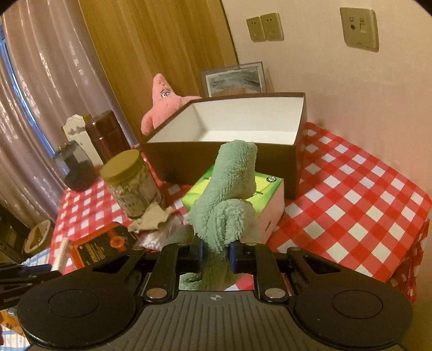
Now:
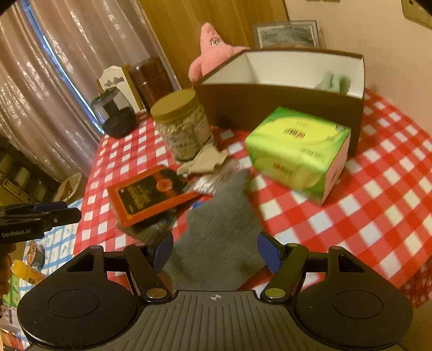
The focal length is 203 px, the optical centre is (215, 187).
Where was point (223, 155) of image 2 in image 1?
[167, 212]
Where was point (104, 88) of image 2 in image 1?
[67, 137]
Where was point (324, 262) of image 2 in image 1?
on the gripper
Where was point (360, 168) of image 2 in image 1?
[300, 210]
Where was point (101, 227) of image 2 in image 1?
hidden
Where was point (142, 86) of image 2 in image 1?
[98, 141]
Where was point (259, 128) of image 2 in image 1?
[194, 187]
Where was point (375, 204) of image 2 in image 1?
[317, 244]
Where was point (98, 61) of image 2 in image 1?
[63, 107]
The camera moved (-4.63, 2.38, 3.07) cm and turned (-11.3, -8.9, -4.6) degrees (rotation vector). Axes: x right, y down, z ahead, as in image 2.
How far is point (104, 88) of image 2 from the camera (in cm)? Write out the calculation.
Same point in image 1: (67, 137)
Lens distortion: too large to triangulate
Depth ≈ 102.2 cm
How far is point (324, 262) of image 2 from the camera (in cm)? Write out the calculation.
Same point in image 1: it moves with the camera, so can't triangulate
Depth ≈ 7.9 cm
